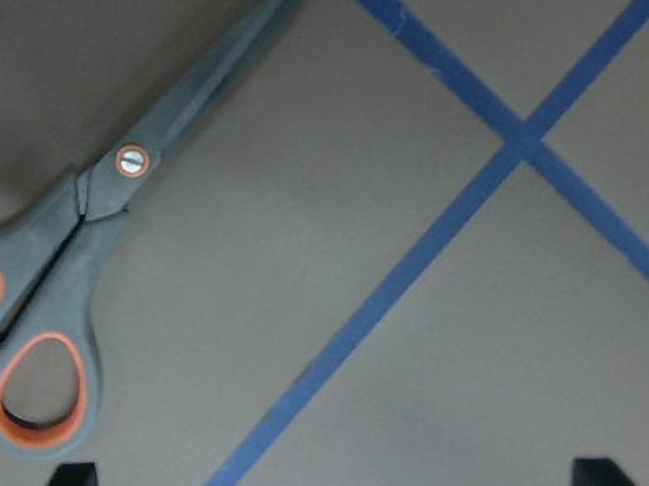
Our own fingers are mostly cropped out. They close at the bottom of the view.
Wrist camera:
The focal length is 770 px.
Gripper needs to go left or right to reach the scissors? Left, that's it.
How much farther forward along the gripper's pointing direction is the scissors than the fingertips? About 3.6 in, forward only.
Tell me whether the scissors is above or below the gripper axis in the wrist view, and how far. Shift 1.2 in up to line up.
